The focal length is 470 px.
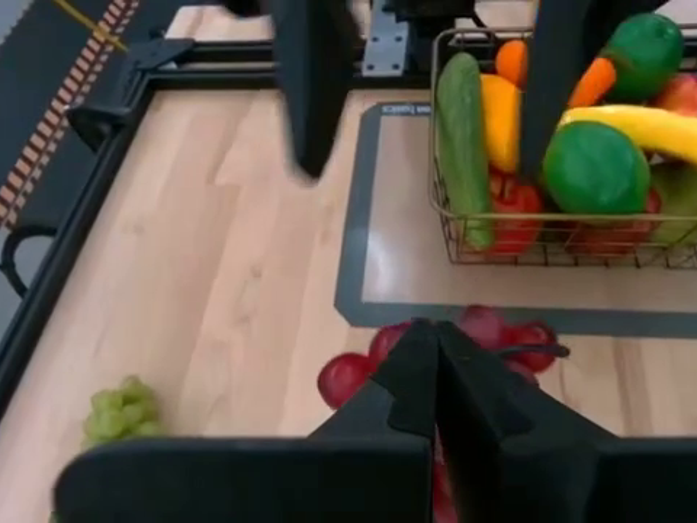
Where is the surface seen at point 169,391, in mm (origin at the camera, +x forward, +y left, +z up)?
(431, 158, -115)

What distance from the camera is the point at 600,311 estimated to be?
1.325ft

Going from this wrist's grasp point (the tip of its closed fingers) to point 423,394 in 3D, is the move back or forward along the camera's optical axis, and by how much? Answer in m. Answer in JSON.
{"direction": "back", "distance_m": 0.038}

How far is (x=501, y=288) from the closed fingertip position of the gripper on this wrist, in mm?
345

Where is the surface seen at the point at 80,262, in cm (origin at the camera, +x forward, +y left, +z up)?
(51.8, 27.9, -0.1)

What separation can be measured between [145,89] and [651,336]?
25.20 inches

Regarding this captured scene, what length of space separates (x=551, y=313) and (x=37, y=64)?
97.06 inches

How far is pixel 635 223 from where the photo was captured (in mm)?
350

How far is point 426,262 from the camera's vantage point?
457 millimetres

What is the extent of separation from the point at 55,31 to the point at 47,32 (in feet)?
0.127

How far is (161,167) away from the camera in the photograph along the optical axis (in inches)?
22.45

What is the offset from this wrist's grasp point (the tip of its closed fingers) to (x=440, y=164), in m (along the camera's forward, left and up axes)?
(0.282, -0.058, 0.101)

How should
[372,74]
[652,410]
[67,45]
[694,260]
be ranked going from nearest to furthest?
[652,410] → [694,260] → [372,74] → [67,45]

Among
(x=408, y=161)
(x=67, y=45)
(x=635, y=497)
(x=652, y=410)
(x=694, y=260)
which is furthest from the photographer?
(x=67, y=45)

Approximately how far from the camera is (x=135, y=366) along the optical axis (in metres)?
0.447

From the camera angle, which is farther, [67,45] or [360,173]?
[67,45]

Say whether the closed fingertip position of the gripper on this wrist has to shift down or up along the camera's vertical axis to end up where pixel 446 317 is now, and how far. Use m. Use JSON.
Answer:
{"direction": "down", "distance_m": 0.031}

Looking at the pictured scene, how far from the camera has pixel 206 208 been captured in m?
0.531

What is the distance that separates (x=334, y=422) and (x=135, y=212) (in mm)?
535

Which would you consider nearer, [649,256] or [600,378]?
[600,378]

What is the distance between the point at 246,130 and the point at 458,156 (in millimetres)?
308

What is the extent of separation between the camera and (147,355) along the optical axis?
1.481 ft

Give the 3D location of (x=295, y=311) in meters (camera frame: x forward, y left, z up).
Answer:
(0.452, 0.049, -0.047)

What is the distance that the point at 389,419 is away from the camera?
0.063 m

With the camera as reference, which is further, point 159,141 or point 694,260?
point 159,141

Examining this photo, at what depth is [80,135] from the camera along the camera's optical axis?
2.029 feet

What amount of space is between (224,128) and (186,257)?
18.2 cm
